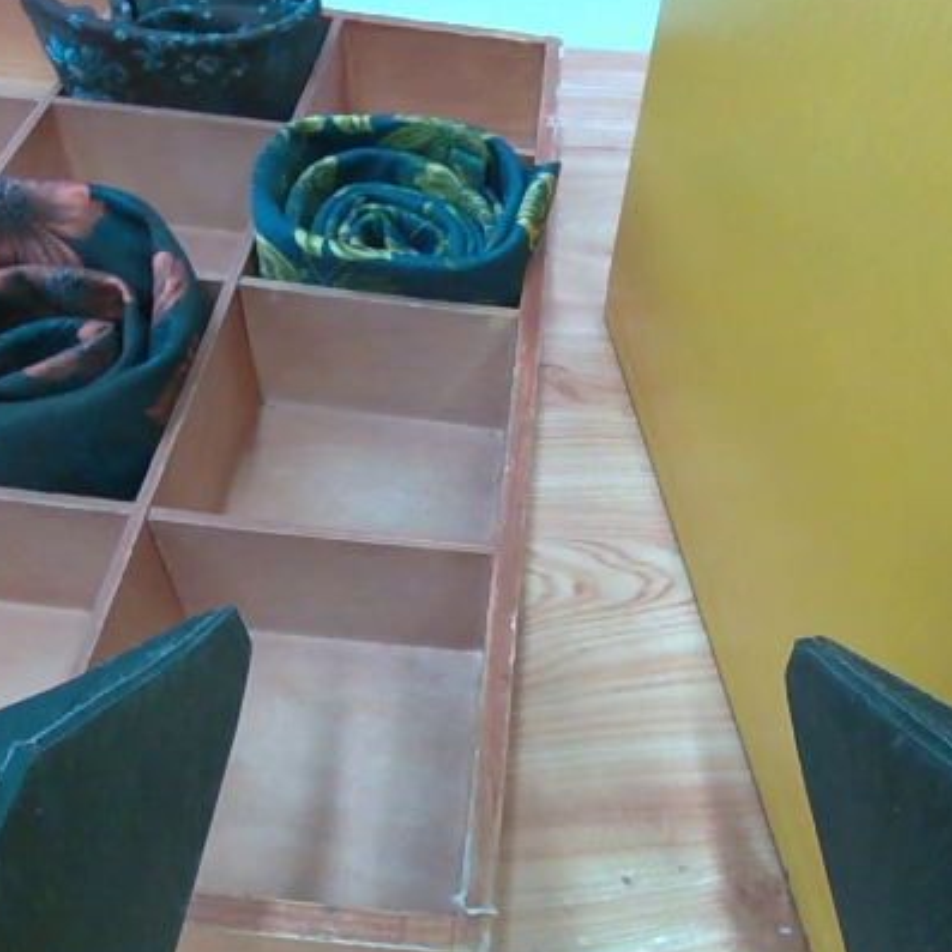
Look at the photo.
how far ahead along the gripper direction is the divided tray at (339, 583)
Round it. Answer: 0.06 meters
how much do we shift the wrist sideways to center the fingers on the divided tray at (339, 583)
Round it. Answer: 0.05 meters to the left
